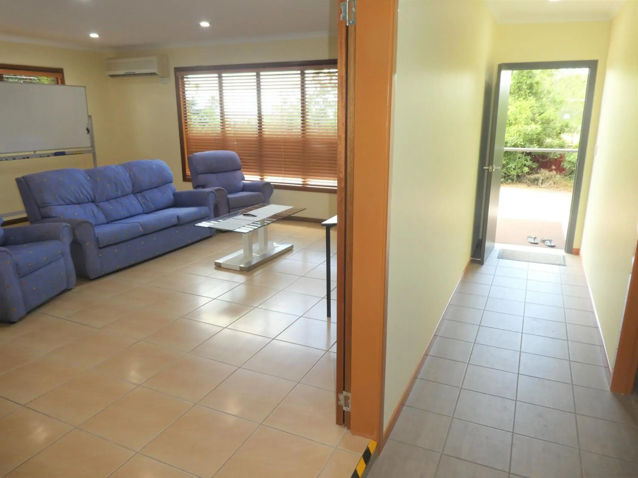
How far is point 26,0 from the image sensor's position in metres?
3.97

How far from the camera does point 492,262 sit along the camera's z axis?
4.60 meters

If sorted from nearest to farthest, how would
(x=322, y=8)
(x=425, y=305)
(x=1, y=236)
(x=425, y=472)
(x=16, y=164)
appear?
(x=425, y=472), (x=425, y=305), (x=1, y=236), (x=322, y=8), (x=16, y=164)

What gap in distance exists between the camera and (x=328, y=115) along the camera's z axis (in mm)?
5895

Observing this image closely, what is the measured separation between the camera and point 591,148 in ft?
14.8

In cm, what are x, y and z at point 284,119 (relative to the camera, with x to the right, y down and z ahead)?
(-47, -163, 616)

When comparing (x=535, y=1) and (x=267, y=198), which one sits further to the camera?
(x=267, y=198)

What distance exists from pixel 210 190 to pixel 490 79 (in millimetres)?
3289

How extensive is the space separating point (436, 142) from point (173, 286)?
258cm

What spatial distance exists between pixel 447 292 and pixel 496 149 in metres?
1.75

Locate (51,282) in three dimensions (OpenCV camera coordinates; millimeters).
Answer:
(-2070, 340, 3494)

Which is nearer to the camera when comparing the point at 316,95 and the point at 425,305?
the point at 425,305

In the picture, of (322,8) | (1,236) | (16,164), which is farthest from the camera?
(16,164)

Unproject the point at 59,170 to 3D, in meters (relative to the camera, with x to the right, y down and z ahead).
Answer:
(-2.53, -0.67, 4.40)

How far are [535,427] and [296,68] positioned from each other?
5063mm

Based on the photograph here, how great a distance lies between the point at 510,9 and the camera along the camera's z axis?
13.1 ft

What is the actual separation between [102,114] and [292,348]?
5.83 m

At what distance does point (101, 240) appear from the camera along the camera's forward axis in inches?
157

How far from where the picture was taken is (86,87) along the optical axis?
261 inches

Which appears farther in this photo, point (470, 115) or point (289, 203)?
point (289, 203)

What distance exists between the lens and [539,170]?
9.10 metres

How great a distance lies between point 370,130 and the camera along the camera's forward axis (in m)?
1.68

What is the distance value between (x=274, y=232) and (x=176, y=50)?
3079 mm
